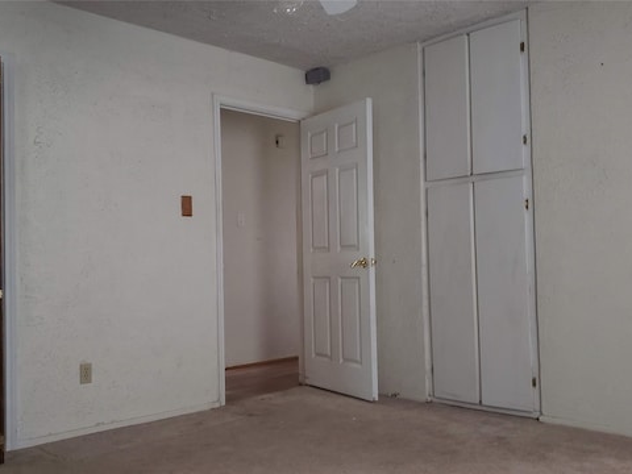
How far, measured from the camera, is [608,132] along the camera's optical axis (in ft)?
10.0

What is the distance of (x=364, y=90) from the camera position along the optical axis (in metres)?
4.24

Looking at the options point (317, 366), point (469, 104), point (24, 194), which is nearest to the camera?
point (24, 194)

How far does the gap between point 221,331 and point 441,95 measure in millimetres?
2165

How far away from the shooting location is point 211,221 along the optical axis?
3.82 m

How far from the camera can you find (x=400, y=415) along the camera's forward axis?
11.4ft

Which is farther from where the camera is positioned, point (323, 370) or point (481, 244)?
point (323, 370)

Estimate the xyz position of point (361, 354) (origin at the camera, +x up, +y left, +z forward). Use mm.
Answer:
(-805, -310, 3853)

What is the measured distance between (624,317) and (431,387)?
1.31 meters

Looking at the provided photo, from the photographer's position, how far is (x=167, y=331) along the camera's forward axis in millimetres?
3561

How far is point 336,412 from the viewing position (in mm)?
3554

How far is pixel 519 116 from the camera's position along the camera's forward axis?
11.1 feet

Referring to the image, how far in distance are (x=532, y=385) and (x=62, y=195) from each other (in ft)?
9.55

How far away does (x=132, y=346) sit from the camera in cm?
339

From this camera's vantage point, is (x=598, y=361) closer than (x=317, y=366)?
Yes

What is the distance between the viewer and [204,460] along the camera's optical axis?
2.71m

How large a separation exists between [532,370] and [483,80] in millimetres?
1787

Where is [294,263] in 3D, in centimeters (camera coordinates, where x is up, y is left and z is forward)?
(-28, 22, 574)

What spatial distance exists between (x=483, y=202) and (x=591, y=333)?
979 millimetres

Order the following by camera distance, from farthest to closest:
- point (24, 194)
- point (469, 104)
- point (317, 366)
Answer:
point (317, 366) > point (469, 104) > point (24, 194)

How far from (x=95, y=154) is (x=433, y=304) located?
2.34 m

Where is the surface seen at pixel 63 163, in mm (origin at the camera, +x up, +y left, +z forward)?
(414, 1429, 3175)
